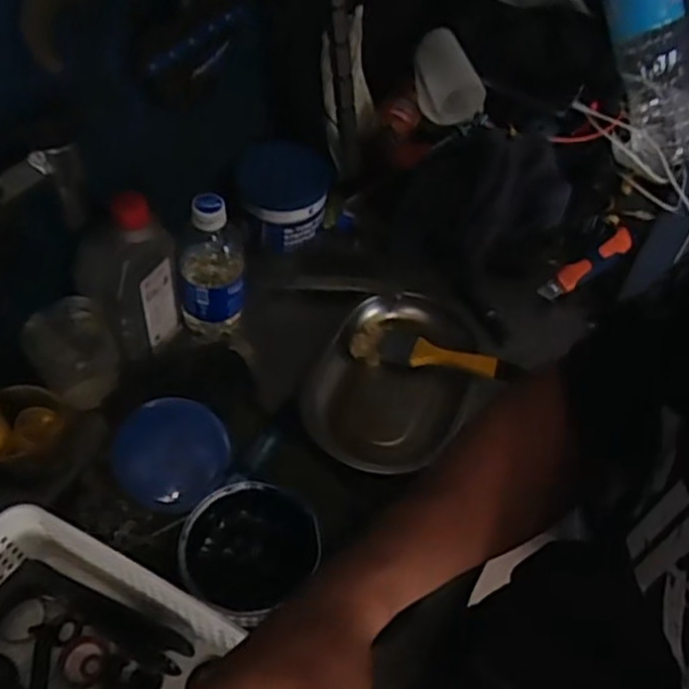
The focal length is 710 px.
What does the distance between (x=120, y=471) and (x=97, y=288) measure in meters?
0.160

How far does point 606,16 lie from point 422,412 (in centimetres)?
61.4

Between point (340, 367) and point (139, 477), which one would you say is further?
point (340, 367)

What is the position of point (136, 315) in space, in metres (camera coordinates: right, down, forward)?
(-0.185, -0.026, 0.634)

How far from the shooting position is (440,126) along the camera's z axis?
0.887 metres

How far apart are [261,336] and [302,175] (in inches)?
7.64

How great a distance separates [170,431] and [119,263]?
0.153 m

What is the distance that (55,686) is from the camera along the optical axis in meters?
0.510

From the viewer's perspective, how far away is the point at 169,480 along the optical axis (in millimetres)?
622

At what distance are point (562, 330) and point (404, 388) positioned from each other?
0.657ft

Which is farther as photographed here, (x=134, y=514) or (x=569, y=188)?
(x=569, y=188)

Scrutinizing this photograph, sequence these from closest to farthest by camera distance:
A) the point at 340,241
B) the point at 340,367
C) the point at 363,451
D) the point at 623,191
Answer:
the point at 363,451 → the point at 340,367 → the point at 340,241 → the point at 623,191

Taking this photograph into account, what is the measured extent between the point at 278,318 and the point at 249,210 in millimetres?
119

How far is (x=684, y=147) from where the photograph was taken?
38.44 inches

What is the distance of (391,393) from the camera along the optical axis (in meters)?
0.722

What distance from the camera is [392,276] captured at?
81.1cm

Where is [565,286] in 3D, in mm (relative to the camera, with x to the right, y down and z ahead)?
(252, -65, 809)

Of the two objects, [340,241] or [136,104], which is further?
[340,241]

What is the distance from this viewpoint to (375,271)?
2.658 ft

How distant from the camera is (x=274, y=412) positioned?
2.272 feet

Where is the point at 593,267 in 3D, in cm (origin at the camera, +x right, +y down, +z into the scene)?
(29.4, -9.0, 83.8)

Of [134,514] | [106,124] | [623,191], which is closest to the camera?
[106,124]

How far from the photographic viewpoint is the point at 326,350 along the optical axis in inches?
29.88
